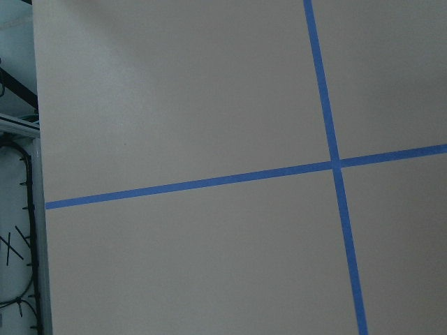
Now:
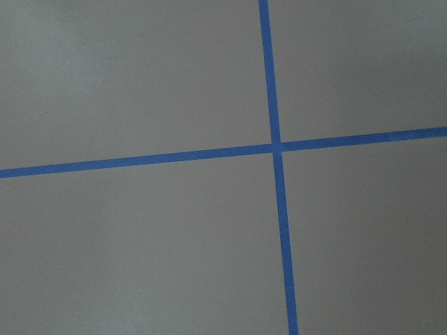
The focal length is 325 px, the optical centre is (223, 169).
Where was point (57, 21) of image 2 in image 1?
[132, 65]
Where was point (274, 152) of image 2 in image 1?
[333, 168]
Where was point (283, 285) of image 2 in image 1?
[351, 291]
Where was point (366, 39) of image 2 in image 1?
[411, 62]
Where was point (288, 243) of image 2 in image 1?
[353, 251]
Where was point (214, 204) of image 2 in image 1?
[280, 219]
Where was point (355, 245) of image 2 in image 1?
[417, 251]
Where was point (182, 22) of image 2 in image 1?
[242, 59]
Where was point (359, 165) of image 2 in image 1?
[415, 176]
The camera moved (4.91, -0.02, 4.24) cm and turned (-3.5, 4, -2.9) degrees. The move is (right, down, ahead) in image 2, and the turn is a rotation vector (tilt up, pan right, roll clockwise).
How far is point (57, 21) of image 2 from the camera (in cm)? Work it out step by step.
Match in image 1: (132, 65)
Lens distortion: small
Corrected for the turn = (132, 65) rotated by (3.5, -4, 2.9) degrees = (111, 35)
Shift in x = 111 - 57 = 54 px
Pixels from centre = 111 - 223 = -112 px
Depth = (focal length * move right - pixels from centre * move ahead) / shift = (325 * 4.91 - (-112) * 4.24) / 54 = (1595.75 - (-474.88)) / 54 = 2070.63 / 54 = 38.3 cm
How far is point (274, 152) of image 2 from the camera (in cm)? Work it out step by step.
Match in image 1: (333, 168)
Lens distortion: small
Corrected for the turn = (333, 168) rotated by (3.5, -4, 2.9) degrees = (309, 153)
Shift in x = 309 - 274 = 35 px
Pixels from centre = 309 - 223 = 86 px
Depth = (focal length * move right - pixels from centre * move ahead) / shift = (325 * 4.91 - 86 * 4.24) / 35 = (1595.75 - 364.64) / 35 = 1231.11 / 35 = 35.2 cm
